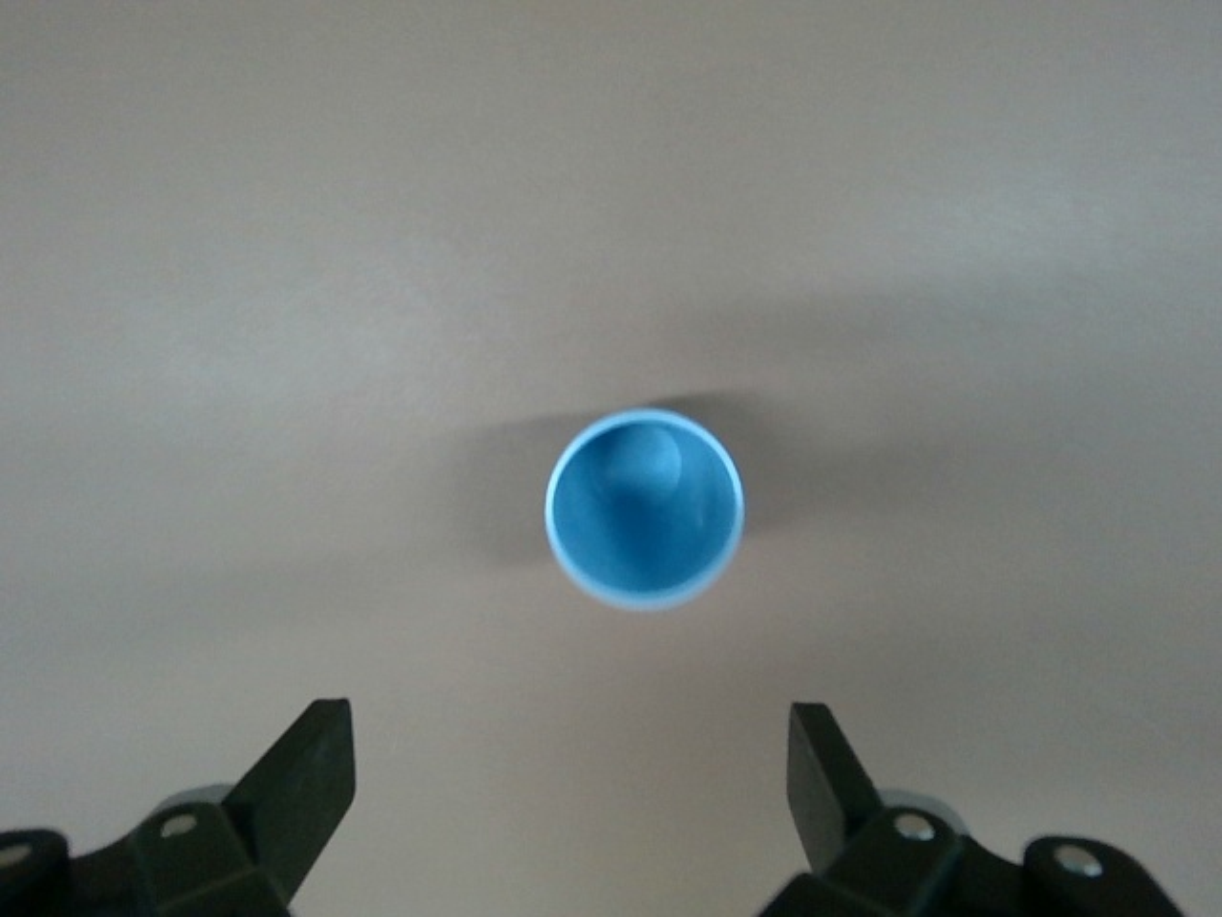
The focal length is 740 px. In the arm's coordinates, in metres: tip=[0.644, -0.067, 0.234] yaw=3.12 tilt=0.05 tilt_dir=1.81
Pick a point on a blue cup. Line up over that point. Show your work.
Blue cup: pixel (642, 511)
Going straight down, the gripper lands at: (586, 581)
Gap right in the picture ≈ 0.027 m
Gap up in the picture ≈ 0.008 m
Picture right, in the arm's axes = (cos(yaw), sin(yaw)) = (cos(3.12), sin(3.12)) = (-1.000, 0.022)
Picture up, in the arm's axes = (-sin(yaw), cos(yaw)) = (-0.022, -1.000)
Move = gap right × picture right + gap up × picture up = 0.027 × (-1.000, 0.022) + 0.008 × (-0.022, -1.000) = (-0.027, -0.007) m
Target = tip + move = (0.644, -0.067) + (-0.027, -0.007) = (0.617, -0.074) m
Distance to move = √((-0.027)² + (-0.007)²) = 0.028 m
Lined up before moving (within 0.02 m)? 0.028 ≥ 0.02, so no
